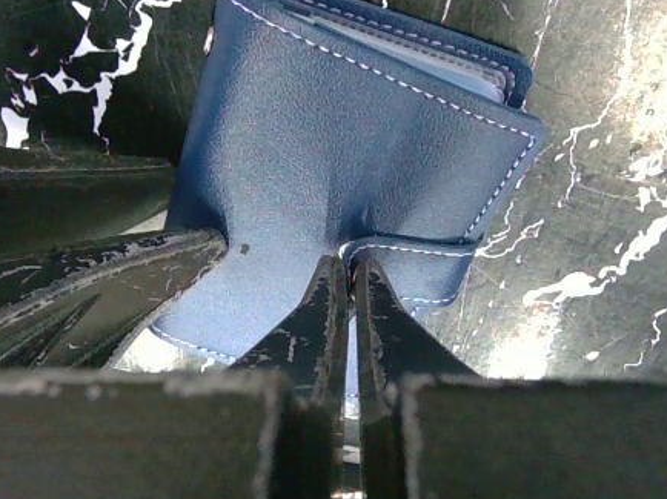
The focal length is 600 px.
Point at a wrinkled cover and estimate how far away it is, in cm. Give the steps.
Position in the image: (326, 146)
Endpoints: (184, 152), (489, 222)
Apparent size = √((489 − 184)² + (222 − 152)²) = 313 px
Physical size ≈ 7.6 cm
Distance from the camera = focal length × physical size ÷ apparent size = 600 × 7.6 ÷ 313 = 14.6 cm
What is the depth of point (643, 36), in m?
0.135
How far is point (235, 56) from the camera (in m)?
0.127
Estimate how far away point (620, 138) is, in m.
0.149
